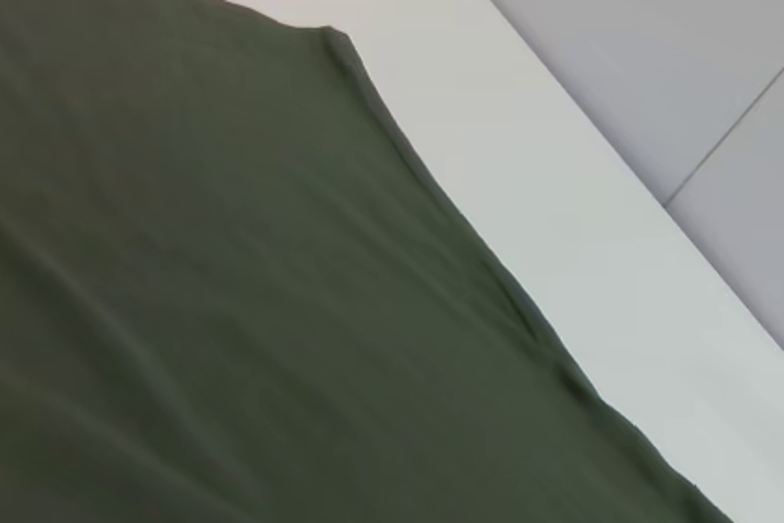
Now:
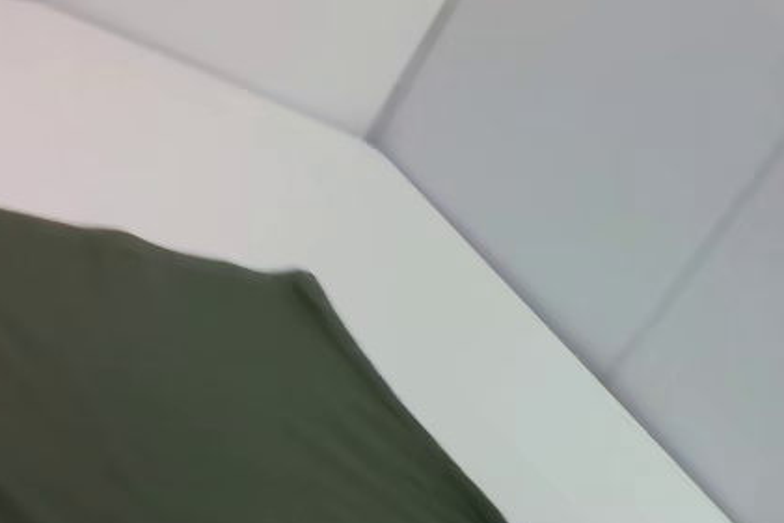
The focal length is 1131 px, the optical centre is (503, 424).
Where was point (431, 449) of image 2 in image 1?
[465, 233]
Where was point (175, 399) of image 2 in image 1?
[181, 138]
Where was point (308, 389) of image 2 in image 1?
[333, 153]
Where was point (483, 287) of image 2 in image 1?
[534, 84]
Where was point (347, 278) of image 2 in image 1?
[385, 50]
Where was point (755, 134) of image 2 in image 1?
out of view
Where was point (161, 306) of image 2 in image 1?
[172, 41]
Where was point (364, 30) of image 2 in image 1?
out of view
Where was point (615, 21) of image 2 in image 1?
out of view
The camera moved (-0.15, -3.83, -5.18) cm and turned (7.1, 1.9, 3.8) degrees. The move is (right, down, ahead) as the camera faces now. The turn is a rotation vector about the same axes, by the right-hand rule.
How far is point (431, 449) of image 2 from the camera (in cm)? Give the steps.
In image 1: (465, 233)
Lens distortion: small
With the camera's turn undone = (465, 233) rotated by (-7.1, -1.9, -3.8) degrees = (420, 379)
Disparity in y = 379 − 449 = -70 px
Pixels from centre = 379 − 424 = -45 px
Depth = (focal length × move down − pixels from centre × move ahead) / disparity = (1131 × (-3.83) − (-45) × (-5.18)) / (-70) = (-4331.73 − 233.1) / (-70) = -4564.83 / (-70) = 65.2 cm
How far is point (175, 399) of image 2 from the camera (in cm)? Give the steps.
In image 1: (181, 138)
Lens distortion: small
With the camera's turn undone = (181, 138) rotated by (-7.1, -1.9, -3.8) degrees = (134, 304)
Disparity in y = 304 − 399 = -95 px
Pixels from centre = 304 − 424 = -120 px
Depth = (focal length × move down − pixels from centre × move ahead) / disparity = (1131 × (-3.83) − (-120) × (-5.18)) / (-95) = (-4331.73 − 621.6) / (-95) = -4953.33 / (-95) = 52.1 cm
